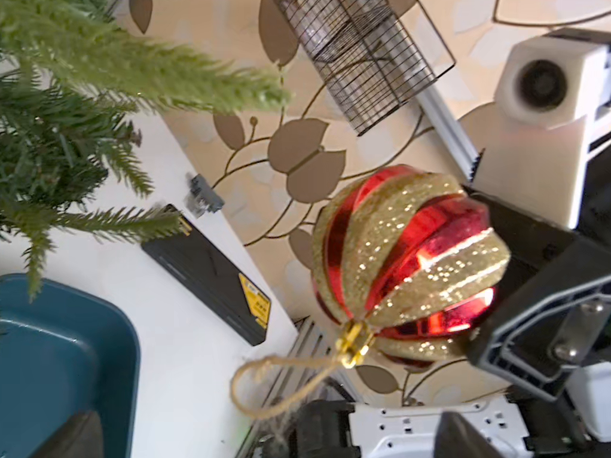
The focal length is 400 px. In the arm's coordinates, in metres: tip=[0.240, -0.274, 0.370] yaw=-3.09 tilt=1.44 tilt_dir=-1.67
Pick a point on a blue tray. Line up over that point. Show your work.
Blue tray: pixel (60, 365)
Going straight down, the gripper lands: below the image
Error right in the image ≈ 0.057 m
Error up in the image ≈ 0.183 m
Image right, in the arm's axes = (cos(yaw), sin(yaw)) = (cos(-3.09), sin(-3.09)) = (-0.999, -0.052)
Image up, in the arm's axes = (-sin(yaw), cos(yaw)) = (0.052, -0.999)
Move = error right × image right + error up × image up = 0.057 × (-0.999, -0.052) + 0.183 × (0.052, -0.999) = (-0.047, -0.186) m
New position = tip + move = (0.240, -0.274) + (-0.047, -0.186) = (0.193, -0.460) m
Distance to move = √((-0.047)² + (-0.186)²) = 0.192 m
Lined up already (within 0.02 m)? 0.192 ≥ 0.02, so no
